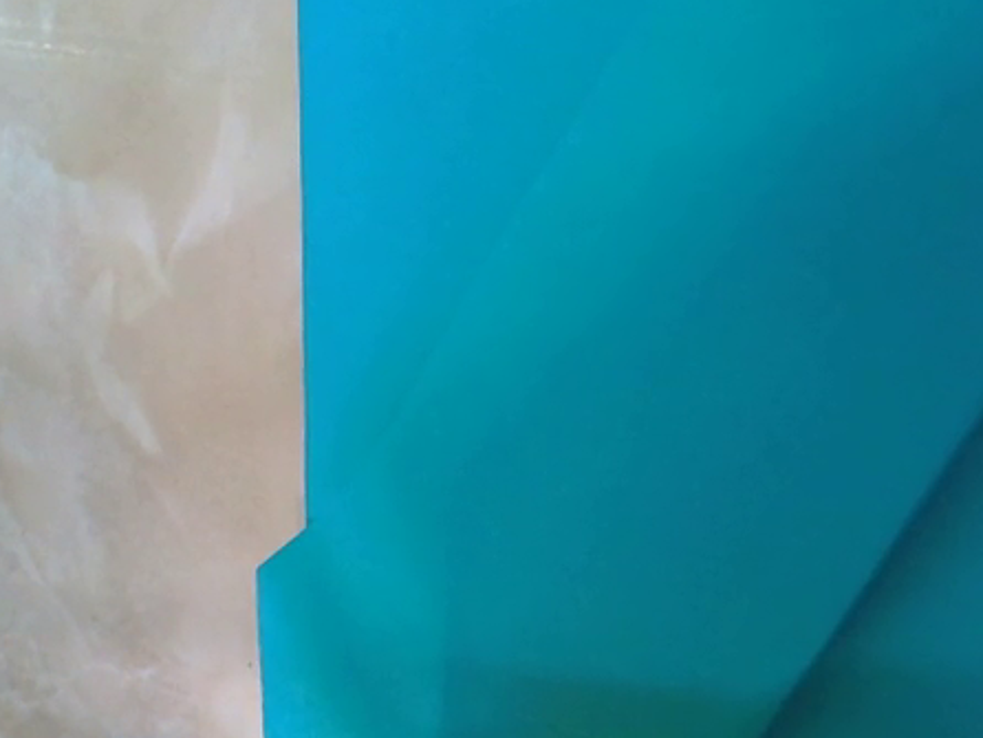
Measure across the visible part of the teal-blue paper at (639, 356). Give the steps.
Actual span ≈ 3.9 cm
Opposite edges: (494, 255), (894, 534)
Apparent span = √((894 - 494)² + (534 - 255)²) = 488 px
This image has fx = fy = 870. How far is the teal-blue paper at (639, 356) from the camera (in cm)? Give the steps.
Depth = focal length × actual span / apparent span = 870 × 3.9 / 488 = 7.0 cm
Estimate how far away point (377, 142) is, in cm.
8.1
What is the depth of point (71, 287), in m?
0.126
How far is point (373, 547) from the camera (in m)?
0.093
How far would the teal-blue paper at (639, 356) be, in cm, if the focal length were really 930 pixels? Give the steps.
Depth = focal length × actual span / apparent span = 930 × 3.9 / 488 = 7.4 cm
